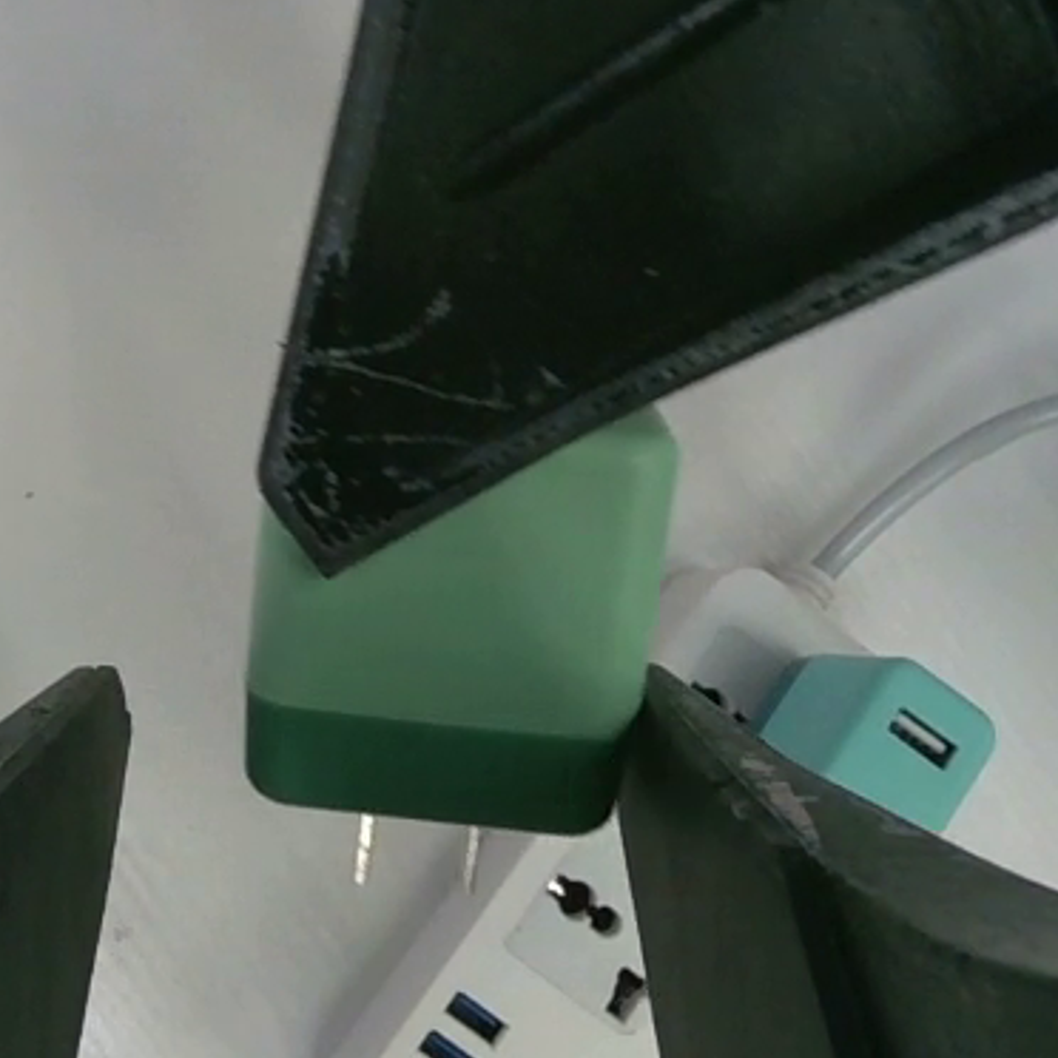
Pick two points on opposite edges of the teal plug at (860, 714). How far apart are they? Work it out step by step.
Actual size ≈ 4.1 cm
Edges: (787, 675), (977, 778)
Size in pixels = sqrt((977 - 787)^2 + (778 - 675)^2) = 216 px
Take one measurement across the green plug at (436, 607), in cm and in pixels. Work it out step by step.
Actual size ≈ 4.0 cm
Edges: (257, 590), (653, 628)
Size in pixels = sqrt((653 - 257)^2 + (628 - 590)^2) = 398 px
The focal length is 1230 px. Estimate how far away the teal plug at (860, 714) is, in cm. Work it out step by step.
Depth = focal length * actual size / size in pixels = 1230 * 4.1 / 216 = 23.3 cm
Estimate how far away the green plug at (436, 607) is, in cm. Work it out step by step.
Depth = focal length * actual size / size in pixels = 1230 * 4.0 / 398 = 12.4 cm
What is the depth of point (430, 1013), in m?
0.25
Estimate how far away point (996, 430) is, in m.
0.29
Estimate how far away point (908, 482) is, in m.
0.30
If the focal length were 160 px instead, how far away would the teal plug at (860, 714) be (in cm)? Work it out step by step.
Depth = focal length * actual size / size in pixels = 160 * 4.1 / 216 = 3.0 cm
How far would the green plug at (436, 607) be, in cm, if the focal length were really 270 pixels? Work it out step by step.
Depth = focal length * actual size / size in pixels = 270 * 4.0 / 398 = 2.7 cm
